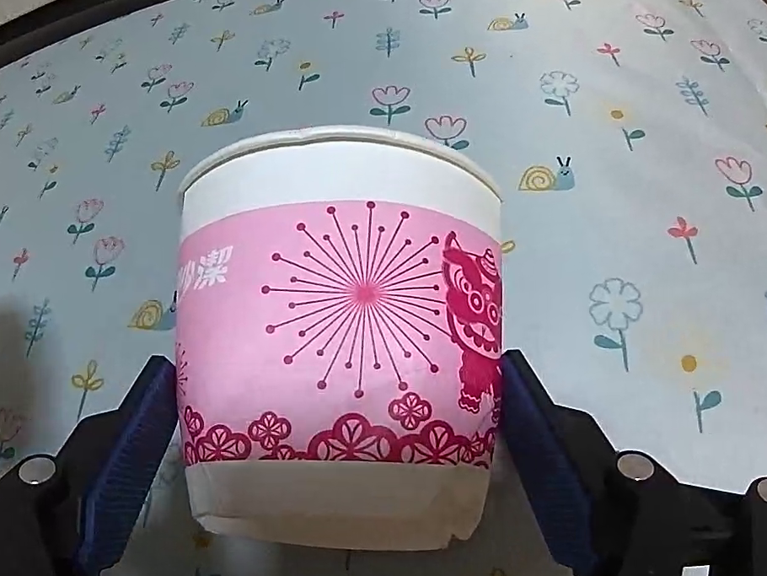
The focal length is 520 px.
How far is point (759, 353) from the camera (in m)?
0.106
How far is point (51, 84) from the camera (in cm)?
30.2
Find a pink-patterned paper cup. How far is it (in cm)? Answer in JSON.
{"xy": [340, 343], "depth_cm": 9.9}
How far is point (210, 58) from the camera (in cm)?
25.9
